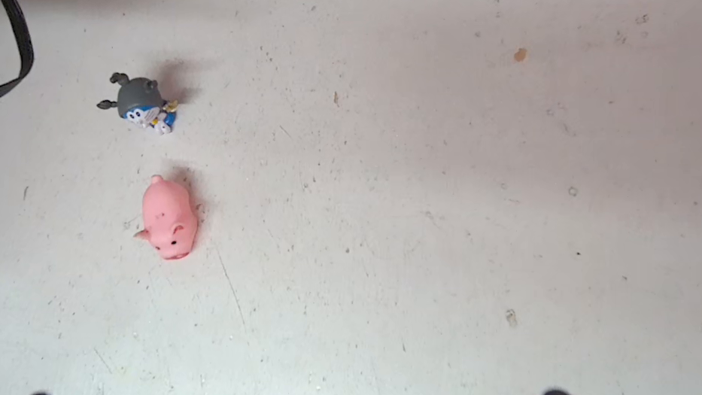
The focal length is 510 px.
Q1. Would a gripper entering from the left border of the photo reach the grey figurine sooner than one entering from the right border?
A1. yes

Q2. Which way does the pink pig travel if it's shoved inward, toward the photo's middle, left or right?
A2. right

Q3. With the camera held level facing north, which way from centre lies the pink pig, west or east?
A3. west

